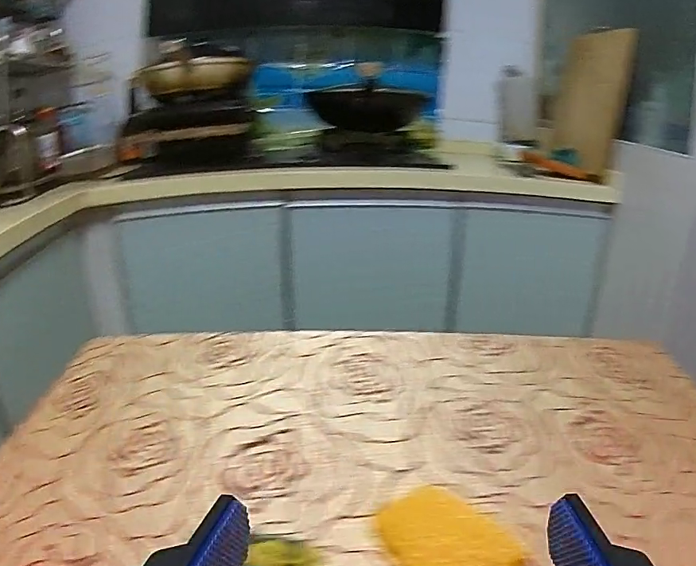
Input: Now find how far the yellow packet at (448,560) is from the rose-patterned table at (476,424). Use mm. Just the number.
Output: 150
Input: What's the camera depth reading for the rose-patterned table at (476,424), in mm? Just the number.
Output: 354
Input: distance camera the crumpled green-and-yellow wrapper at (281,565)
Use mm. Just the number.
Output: 208
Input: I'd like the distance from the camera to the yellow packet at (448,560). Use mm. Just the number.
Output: 216
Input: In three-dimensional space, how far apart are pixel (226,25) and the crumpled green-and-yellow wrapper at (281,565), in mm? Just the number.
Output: 1384
